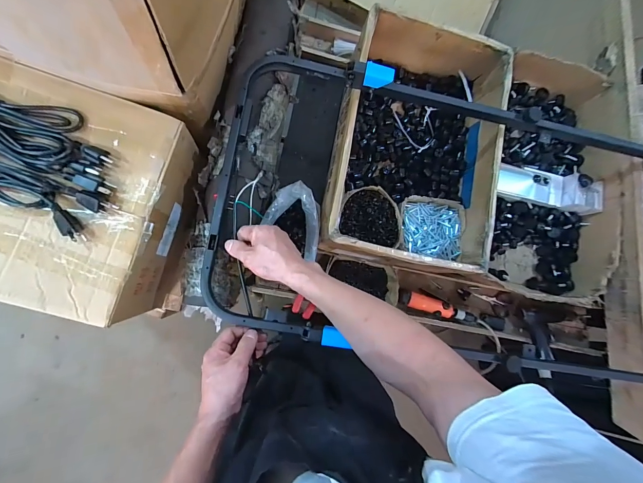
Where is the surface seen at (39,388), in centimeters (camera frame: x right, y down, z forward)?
(-112.4, 58.2, 124.5)

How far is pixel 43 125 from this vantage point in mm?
460

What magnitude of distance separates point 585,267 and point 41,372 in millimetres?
1882

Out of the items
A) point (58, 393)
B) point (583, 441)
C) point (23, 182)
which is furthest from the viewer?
point (58, 393)

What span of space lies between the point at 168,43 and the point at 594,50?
3.683 ft

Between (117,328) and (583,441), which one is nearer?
(583,441)

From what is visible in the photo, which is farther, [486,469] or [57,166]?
[57,166]

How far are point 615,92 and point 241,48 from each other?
0.952 m

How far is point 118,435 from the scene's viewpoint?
1303mm

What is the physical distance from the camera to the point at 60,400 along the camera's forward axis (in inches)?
49.76

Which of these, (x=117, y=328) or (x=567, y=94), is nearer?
(x=567, y=94)

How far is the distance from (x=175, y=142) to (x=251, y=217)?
18.3 centimetres

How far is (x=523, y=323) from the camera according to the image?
886 mm

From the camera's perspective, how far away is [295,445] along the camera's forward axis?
35.2 centimetres

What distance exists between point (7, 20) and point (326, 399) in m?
0.669

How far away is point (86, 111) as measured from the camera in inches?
19.13

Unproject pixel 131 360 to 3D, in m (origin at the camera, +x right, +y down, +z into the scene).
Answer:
(-0.806, 0.504, 1.337)

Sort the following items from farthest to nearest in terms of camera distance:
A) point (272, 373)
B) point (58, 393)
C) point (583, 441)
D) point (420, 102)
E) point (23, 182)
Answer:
point (58, 393) → point (420, 102) → point (272, 373) → point (23, 182) → point (583, 441)

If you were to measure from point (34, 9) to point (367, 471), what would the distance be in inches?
23.79

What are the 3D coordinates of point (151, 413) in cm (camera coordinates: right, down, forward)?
(-71.8, 72.5, 133.8)

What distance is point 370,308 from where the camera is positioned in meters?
0.450

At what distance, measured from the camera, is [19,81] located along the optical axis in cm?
47.0

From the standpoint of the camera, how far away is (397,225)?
739mm
